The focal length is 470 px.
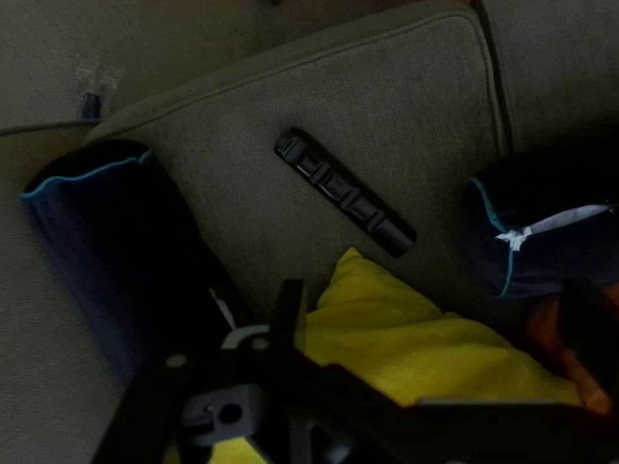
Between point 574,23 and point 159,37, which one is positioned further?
point 159,37

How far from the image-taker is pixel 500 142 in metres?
0.610

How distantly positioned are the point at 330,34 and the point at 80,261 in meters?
0.414

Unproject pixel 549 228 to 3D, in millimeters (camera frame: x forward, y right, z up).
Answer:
(482, 254, 4)

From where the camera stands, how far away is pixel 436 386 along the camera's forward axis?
19.52 inches

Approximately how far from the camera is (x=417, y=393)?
0.490 meters

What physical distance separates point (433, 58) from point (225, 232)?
35.6 centimetres

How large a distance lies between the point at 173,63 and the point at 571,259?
0.898m

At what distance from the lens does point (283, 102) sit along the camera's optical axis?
2.017 feet

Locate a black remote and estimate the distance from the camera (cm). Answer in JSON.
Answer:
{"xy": [346, 194], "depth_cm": 60.5}

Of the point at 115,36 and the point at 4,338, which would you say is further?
the point at 115,36

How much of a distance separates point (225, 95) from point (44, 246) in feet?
0.937

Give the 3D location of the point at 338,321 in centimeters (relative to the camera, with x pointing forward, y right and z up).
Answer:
(57.4, 3.6, -11.0)

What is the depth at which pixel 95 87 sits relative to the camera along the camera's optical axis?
1.080 metres

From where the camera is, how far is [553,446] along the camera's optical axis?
8.1 cm

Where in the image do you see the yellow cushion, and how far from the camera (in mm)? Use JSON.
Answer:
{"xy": [407, 342], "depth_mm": 526}

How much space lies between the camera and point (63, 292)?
59.8 centimetres

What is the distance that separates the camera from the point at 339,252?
656mm

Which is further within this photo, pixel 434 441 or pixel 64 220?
pixel 64 220
